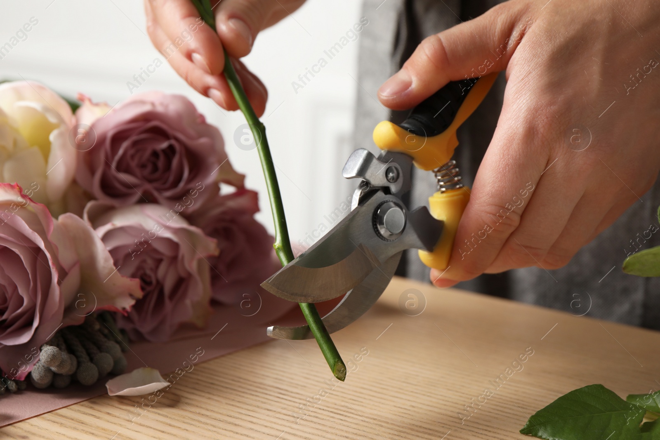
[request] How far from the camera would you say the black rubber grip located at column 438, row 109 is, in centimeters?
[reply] Roughly 35.6 centimeters
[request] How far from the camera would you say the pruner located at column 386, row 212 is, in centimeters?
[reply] Roughly 33.7 centimeters
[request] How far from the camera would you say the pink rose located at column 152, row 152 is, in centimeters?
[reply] Roughly 39.1 centimeters
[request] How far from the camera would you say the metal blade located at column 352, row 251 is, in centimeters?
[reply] Roughly 32.6 centimeters
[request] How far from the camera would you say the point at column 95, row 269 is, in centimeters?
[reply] Roughly 33.4 centimeters
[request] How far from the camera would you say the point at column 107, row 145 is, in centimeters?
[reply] Roughly 37.8 centimeters
